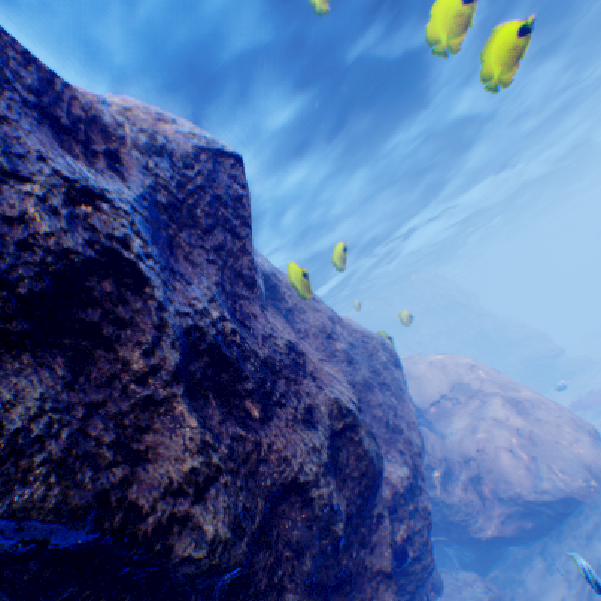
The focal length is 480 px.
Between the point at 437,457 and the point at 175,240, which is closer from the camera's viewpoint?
the point at 175,240

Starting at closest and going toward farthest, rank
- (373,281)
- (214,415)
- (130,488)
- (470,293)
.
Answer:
(130,488) < (214,415) < (373,281) < (470,293)

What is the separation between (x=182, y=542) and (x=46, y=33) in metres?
7.74

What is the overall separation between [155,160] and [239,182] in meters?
0.88

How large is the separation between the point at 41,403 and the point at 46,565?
81cm

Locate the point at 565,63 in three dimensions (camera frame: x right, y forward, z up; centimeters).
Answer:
(956, 1970, 839)

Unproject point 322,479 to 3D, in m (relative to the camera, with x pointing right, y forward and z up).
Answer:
(0.16, 3.36, -1.32)

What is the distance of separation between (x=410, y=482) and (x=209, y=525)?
14.6 ft

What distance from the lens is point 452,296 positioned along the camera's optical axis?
39.9 m

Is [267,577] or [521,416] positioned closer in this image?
[267,577]

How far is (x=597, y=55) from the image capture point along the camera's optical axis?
2088cm

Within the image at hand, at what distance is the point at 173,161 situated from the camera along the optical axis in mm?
3805

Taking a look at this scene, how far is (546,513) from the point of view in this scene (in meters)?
10.4

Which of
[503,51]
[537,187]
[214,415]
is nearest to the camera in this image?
[214,415]

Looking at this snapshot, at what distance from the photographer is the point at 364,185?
18945mm

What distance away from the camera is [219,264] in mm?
3900

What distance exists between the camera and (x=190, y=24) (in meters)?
8.61

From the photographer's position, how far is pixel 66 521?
1.92m

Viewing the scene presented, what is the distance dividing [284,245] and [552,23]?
10653mm

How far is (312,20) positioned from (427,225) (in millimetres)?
20802

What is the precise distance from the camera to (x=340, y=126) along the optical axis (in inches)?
561

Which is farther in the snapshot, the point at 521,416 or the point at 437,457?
the point at 521,416

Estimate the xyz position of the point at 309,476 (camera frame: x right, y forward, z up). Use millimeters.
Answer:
(59, 3286, -1272)
